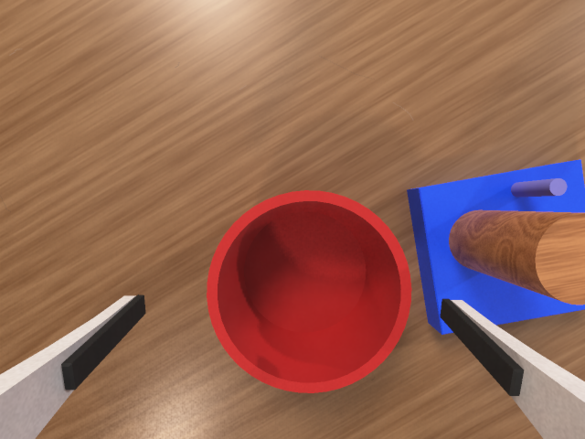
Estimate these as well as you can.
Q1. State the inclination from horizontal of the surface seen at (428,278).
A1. 90°.

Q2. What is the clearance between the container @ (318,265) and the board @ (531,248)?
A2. 2.2 cm.

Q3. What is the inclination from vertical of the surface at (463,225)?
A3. 0°.

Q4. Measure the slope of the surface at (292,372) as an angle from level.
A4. 87°.

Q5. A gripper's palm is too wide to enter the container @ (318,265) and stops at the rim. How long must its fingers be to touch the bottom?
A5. 3.9 cm.

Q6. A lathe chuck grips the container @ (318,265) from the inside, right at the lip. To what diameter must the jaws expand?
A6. 7.2 cm.

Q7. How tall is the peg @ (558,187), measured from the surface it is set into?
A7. 2.3 cm.

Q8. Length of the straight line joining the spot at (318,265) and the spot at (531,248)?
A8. 9.0 cm.

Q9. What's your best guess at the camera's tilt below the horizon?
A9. 87°.

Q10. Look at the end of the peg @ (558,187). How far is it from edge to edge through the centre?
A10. 0.7 cm.

